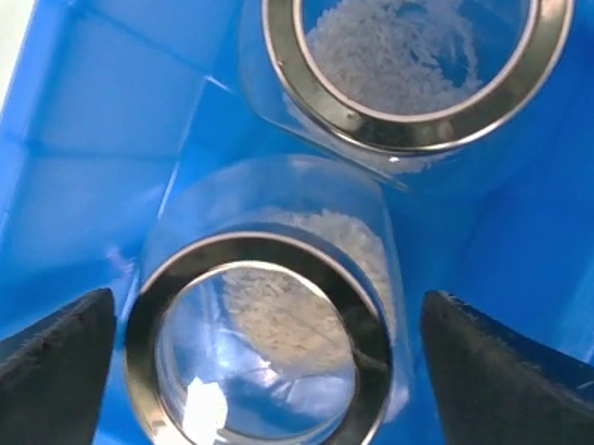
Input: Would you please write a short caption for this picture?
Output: Dark gripper fingers reach around a clear, dark-rimmed container resting on a blue surface.
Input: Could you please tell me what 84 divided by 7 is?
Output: It is 12.
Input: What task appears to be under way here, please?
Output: A gripper seems to be positioned to pick up or put down a container.
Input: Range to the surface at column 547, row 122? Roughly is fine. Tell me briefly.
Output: I'd estimate 190 mm.
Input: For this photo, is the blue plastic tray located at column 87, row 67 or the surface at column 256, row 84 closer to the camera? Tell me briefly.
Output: The nearer one is the blue plastic tray located at column 87, row 67.
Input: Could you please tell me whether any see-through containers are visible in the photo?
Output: Yes, there are.
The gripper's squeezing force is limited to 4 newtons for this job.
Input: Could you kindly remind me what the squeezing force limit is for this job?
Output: The squeezing force is limited to 4 newtons.
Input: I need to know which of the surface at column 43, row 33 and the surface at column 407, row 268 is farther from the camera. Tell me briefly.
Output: The surface at column 407, row 268 is the more distant one.
